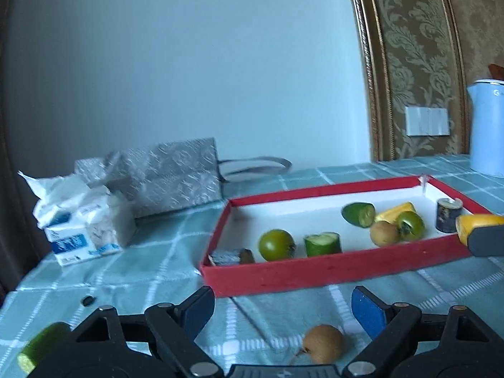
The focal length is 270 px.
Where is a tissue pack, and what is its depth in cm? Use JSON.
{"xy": [78, 220], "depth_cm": 30.3}
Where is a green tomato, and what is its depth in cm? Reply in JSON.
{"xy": [276, 244], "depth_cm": 25.2}
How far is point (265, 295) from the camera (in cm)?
22.9
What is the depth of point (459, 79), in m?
0.65
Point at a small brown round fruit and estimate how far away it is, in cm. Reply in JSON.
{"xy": [322, 343], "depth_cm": 15.3}
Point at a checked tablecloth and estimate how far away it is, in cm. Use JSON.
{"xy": [483, 303], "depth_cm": 17.2}
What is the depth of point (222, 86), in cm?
66.3
